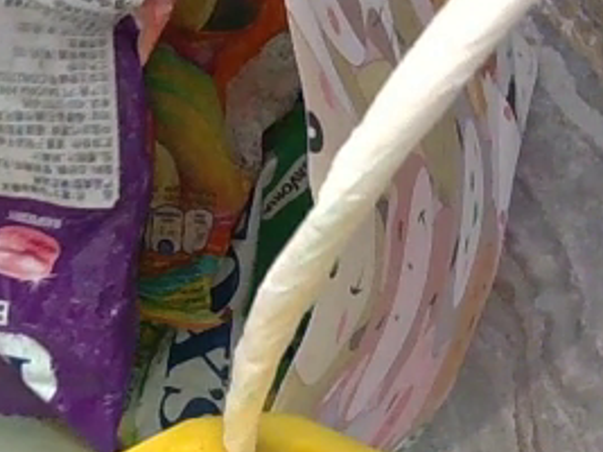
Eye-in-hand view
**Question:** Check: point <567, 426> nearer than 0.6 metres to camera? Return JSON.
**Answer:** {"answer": true}

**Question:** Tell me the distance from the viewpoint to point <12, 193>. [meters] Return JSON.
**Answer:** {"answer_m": 0.17}

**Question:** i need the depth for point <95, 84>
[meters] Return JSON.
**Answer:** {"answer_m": 0.17}

